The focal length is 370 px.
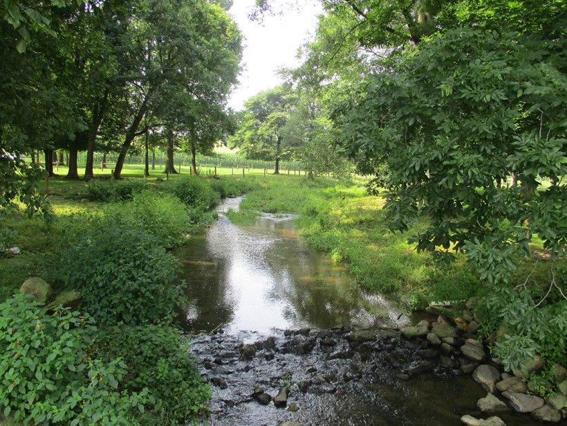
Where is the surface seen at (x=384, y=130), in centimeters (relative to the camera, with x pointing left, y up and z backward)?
(-168, 137, -620)

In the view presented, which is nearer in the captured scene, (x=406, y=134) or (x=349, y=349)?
(x=406, y=134)

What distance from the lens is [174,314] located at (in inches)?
259

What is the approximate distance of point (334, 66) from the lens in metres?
17.9

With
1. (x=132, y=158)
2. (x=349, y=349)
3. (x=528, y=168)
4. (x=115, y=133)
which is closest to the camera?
(x=528, y=168)

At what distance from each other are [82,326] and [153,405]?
1.57 m

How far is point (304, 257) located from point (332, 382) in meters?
8.48

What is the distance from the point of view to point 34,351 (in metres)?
4.17

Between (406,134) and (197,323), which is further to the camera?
(197,323)

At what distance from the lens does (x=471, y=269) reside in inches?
404

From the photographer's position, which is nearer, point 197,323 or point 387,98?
point 387,98

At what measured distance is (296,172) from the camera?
230 feet

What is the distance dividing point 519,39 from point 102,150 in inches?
1363

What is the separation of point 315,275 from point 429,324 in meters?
4.65

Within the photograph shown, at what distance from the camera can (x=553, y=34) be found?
678 cm

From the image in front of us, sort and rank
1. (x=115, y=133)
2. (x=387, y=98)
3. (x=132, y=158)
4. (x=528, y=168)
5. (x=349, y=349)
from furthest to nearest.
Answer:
1. (x=132, y=158)
2. (x=115, y=133)
3. (x=349, y=349)
4. (x=387, y=98)
5. (x=528, y=168)

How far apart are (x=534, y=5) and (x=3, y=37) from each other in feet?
29.3

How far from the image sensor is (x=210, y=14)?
103 ft

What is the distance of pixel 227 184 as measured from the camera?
34000mm

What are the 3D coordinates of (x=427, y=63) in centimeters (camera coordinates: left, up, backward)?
(-241, 250, -623)

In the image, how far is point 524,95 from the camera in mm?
5465

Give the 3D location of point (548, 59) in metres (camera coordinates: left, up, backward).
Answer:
(-4.20, 2.43, -5.89)

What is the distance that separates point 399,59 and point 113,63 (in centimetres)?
899
